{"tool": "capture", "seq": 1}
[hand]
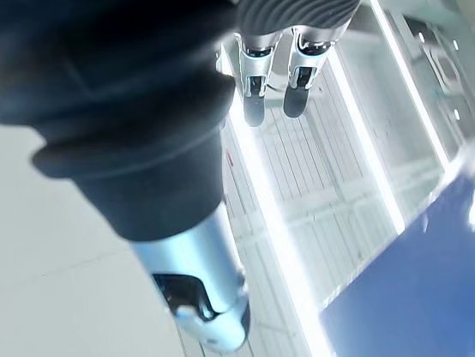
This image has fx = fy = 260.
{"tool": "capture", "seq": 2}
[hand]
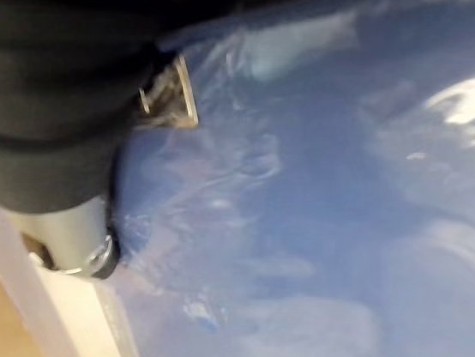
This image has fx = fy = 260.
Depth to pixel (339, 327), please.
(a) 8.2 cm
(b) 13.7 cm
(b) 13.7 cm

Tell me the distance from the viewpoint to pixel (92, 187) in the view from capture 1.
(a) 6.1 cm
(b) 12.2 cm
(a) 6.1 cm

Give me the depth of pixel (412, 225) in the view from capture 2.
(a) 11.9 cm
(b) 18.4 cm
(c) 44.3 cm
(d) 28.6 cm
(a) 11.9 cm

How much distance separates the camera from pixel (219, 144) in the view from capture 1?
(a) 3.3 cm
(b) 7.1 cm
(b) 7.1 cm

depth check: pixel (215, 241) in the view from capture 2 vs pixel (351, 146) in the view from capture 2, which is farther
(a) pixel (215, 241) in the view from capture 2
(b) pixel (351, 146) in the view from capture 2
(a) pixel (215, 241) in the view from capture 2

